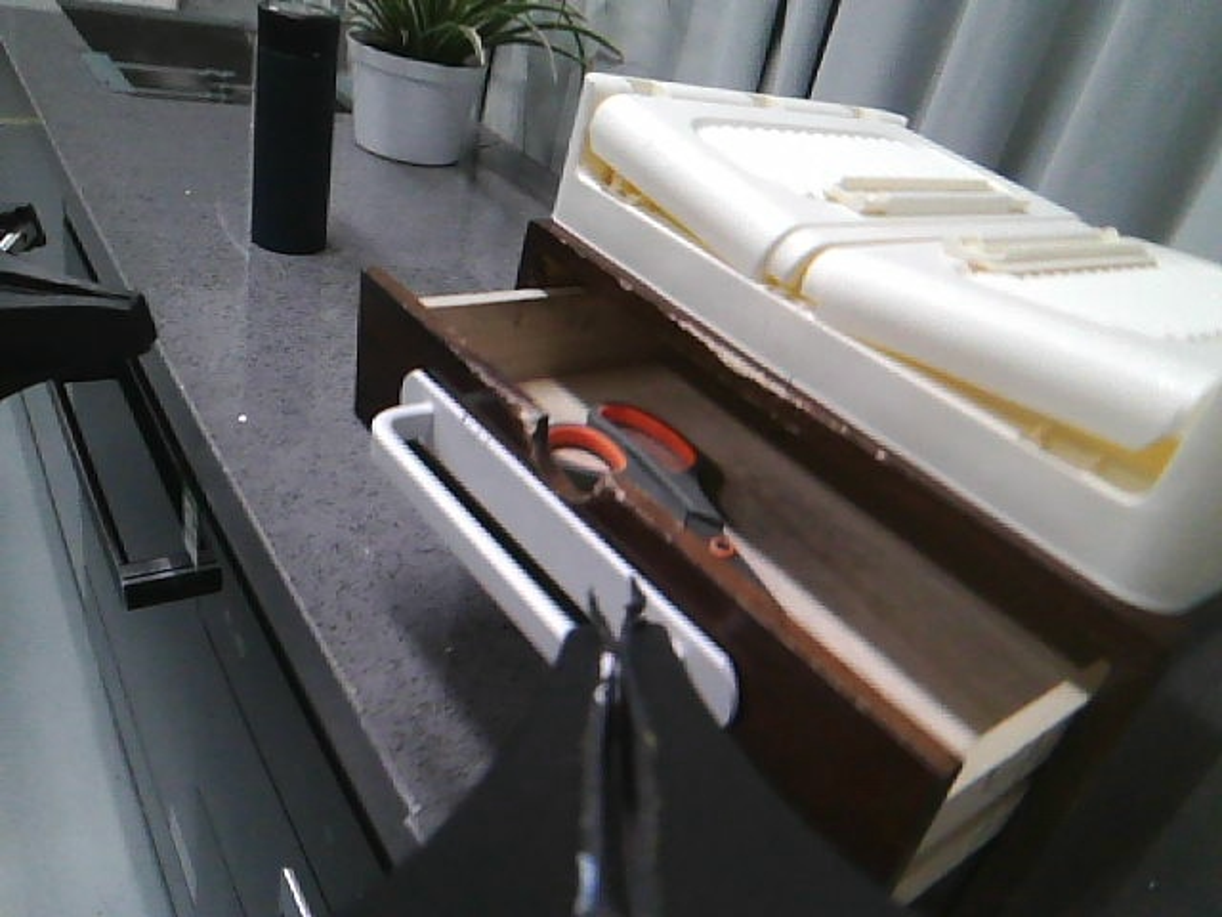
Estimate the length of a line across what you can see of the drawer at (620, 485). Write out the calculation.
True size ≈ 32.0 cm
Edge pixels: (360, 307), (1033, 769)
Size in pixels = √((1033 - 360)² + (769 - 307)²) = 816 px
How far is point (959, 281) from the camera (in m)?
0.327
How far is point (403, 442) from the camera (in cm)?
36.7
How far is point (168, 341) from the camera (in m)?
0.703
